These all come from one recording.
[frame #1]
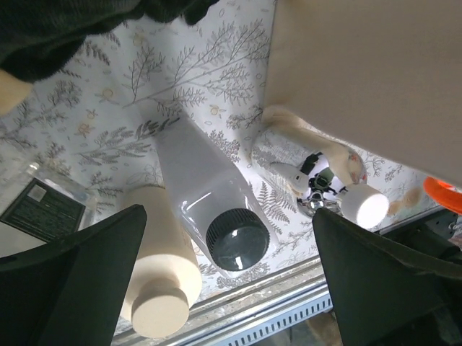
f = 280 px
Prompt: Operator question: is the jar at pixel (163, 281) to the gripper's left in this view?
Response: yes

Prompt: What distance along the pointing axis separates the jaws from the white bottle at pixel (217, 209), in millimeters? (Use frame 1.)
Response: 7 mm

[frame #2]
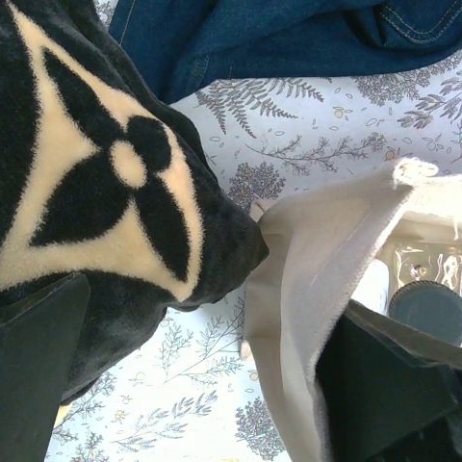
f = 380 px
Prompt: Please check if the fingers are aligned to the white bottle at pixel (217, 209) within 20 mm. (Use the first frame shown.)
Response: yes

